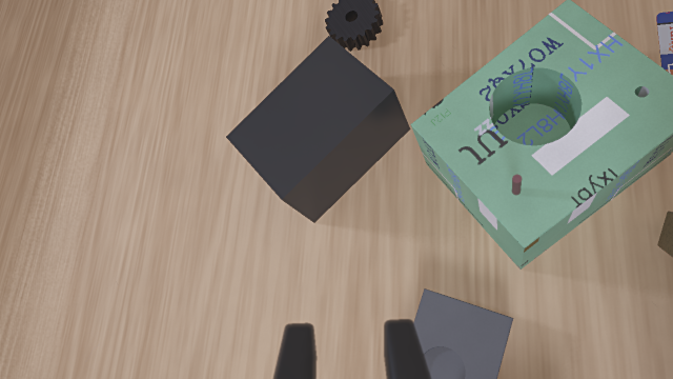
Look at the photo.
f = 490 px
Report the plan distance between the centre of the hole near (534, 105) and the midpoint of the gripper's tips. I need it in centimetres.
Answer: 13 cm
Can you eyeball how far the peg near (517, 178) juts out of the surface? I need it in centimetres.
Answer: 2 cm
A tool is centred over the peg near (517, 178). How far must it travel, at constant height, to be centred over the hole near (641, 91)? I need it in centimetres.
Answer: 8 cm
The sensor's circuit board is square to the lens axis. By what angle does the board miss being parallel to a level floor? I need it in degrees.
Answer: 26 degrees
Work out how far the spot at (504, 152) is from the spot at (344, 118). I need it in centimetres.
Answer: 9 cm
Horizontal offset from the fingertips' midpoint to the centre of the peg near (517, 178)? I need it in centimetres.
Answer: 9 cm
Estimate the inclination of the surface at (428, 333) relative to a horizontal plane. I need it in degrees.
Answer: 0 degrees
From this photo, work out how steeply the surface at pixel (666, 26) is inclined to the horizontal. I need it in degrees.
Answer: 0 degrees
